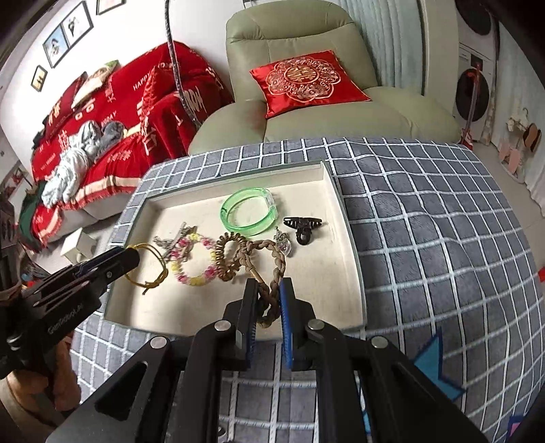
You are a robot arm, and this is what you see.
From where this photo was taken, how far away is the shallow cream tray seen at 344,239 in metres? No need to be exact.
The camera depth at the shallow cream tray seen at 344,239 is 0.21 m.
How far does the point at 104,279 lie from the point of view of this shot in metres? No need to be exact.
Seen from the camera, the point at 104,279 lies at a depth of 0.12 m.
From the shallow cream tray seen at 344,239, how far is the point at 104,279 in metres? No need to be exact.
The segment joining the shallow cream tray seen at 344,239 and the point at 104,279 has a length of 0.22 m.
